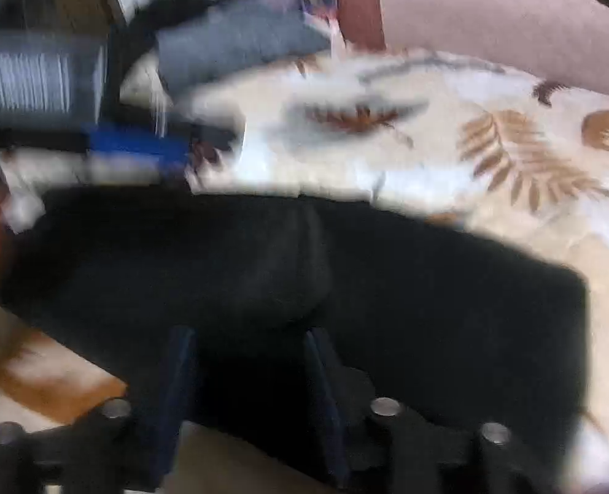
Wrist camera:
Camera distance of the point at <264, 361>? The depth is 6.1 inches.
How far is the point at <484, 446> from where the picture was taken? Its depth is about 2.7 inches.
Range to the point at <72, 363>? About 7.2 inches from the camera.
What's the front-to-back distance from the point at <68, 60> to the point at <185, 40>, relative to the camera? 15.8 inches behind.
